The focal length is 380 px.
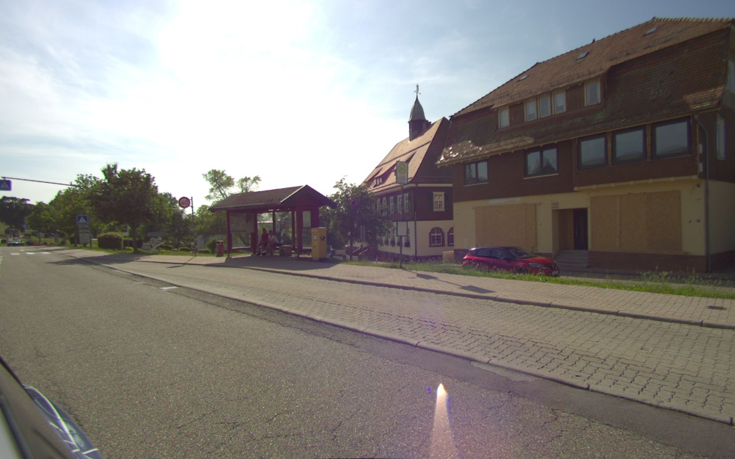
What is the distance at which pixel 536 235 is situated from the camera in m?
22.4

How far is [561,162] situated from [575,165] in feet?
2.95

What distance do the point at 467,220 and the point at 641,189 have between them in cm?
1058

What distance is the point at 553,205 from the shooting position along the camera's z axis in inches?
849

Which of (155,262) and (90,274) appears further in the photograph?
(155,262)

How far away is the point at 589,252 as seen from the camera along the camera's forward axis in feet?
68.4

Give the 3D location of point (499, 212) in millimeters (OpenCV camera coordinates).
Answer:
(8823, -980, 24404)

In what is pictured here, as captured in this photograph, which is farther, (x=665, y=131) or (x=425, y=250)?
(x=425, y=250)

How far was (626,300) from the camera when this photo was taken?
21.5 ft

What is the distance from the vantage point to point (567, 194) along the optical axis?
20861mm

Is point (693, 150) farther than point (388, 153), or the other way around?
point (388, 153)

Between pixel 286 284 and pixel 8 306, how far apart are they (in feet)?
18.6

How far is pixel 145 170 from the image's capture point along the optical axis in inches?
1030

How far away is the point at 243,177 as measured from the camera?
3004 inches

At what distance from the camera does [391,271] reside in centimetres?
1142

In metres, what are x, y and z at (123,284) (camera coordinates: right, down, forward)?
(-7.01, 1.59, 11.20)

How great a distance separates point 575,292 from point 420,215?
31.3 meters

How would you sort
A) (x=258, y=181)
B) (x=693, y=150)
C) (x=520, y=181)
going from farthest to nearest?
(x=258, y=181)
(x=520, y=181)
(x=693, y=150)

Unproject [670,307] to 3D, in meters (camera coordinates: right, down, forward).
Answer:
(4.88, 1.22, 6.04)

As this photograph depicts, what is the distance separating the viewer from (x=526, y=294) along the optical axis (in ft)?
24.4

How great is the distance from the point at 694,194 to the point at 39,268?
28.5 m

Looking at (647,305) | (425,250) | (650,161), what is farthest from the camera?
(425,250)

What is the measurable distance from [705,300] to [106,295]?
12.2m
